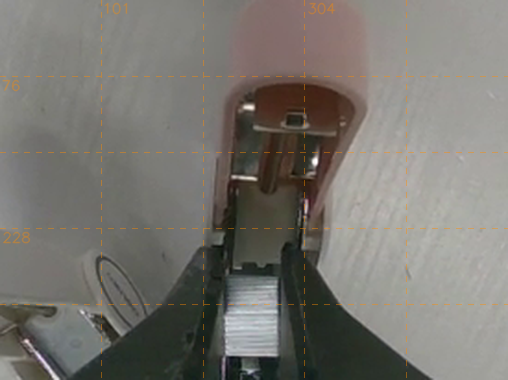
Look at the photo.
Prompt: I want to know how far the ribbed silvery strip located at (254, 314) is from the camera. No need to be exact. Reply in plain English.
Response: The camera is 15 cm from the ribbed silvery strip located at (254, 314).

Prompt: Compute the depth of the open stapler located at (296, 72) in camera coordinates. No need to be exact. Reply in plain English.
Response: 10 cm or so.

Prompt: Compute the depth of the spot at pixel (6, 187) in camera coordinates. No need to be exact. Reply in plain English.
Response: Maybe 17 cm.

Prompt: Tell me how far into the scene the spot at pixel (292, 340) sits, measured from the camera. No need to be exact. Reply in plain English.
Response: I'd estimate 10 cm.

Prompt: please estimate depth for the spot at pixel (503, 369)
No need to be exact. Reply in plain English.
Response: Around 19 cm.

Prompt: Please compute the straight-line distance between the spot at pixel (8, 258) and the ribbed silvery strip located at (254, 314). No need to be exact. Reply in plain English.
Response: ~5 cm

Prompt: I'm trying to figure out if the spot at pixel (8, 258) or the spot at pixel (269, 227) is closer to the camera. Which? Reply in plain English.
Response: The spot at pixel (8, 258) is nearer the lens.

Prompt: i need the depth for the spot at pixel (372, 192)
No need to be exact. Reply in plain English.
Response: 18 cm.

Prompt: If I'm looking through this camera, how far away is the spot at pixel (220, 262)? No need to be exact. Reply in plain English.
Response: Somewhere near 13 cm.

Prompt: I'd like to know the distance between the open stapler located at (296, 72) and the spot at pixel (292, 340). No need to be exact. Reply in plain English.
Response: Roughly 4 cm.

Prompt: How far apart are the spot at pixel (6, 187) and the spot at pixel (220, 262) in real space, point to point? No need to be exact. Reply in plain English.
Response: That's roughly 7 cm.

